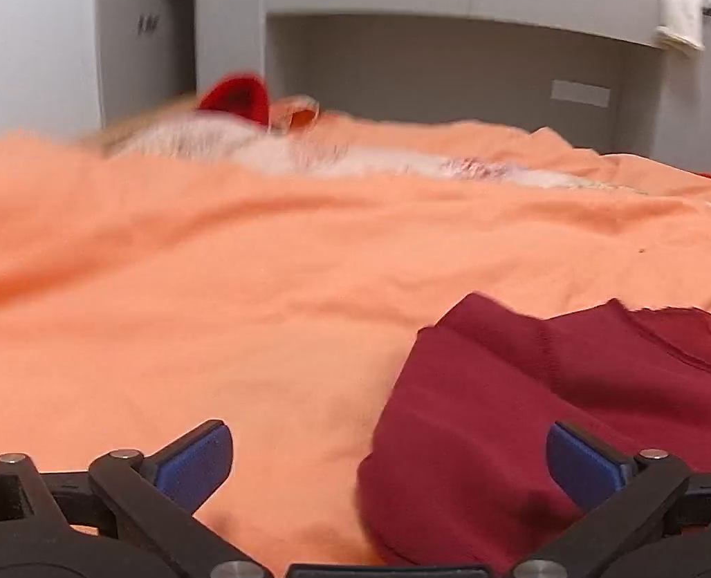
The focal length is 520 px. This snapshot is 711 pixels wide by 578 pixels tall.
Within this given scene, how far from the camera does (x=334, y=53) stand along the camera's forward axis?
82.23 inches

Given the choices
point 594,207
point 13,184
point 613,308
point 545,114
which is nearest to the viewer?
point 613,308

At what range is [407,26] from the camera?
6.466 feet

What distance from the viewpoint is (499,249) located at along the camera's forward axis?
0.41 metres

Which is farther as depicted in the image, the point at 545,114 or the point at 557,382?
the point at 545,114

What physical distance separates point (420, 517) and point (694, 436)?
0.15 metres

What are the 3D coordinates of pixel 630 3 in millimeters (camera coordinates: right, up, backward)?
(856, 928, -1309)

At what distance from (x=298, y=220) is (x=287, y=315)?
122 millimetres

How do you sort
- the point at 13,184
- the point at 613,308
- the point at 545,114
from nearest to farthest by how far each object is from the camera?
the point at 613,308, the point at 13,184, the point at 545,114

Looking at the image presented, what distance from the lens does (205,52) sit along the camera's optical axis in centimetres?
170.7

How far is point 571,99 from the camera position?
1.96m

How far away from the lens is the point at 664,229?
0.46 meters

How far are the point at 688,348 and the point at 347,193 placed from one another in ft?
1.05

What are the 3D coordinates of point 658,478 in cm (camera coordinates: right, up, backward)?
(5.7, -3.6, -8.1)

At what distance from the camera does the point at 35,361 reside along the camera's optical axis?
0.844ft

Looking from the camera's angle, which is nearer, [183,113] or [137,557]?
[137,557]

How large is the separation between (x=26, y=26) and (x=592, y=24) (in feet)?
5.86

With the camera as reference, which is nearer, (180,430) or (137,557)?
(137,557)

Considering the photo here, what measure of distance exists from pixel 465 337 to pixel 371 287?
0.359 ft

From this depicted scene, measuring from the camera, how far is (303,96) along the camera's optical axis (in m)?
2.06

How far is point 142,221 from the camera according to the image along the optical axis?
40.7cm

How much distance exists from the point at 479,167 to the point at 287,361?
0.55 meters

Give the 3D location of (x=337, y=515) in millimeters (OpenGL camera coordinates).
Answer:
(-8, -84, -180)
